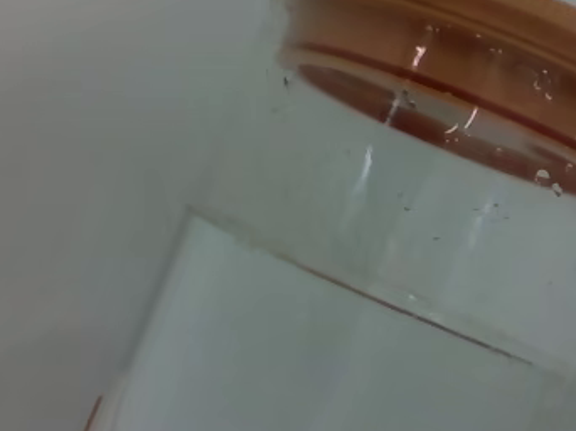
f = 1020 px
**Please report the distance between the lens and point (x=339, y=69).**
0.274 metres

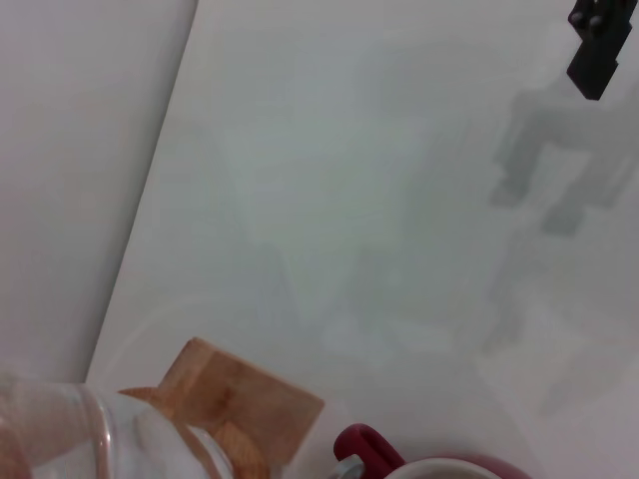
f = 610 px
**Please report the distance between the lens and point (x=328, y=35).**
0.473 metres

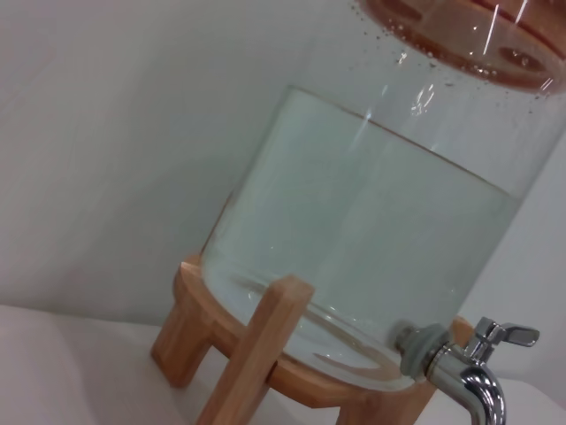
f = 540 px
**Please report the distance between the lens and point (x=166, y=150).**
0.382 metres

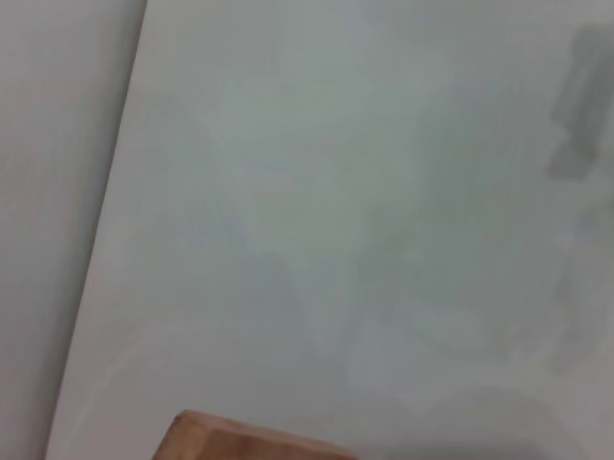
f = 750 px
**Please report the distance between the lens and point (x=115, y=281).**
0.442 metres

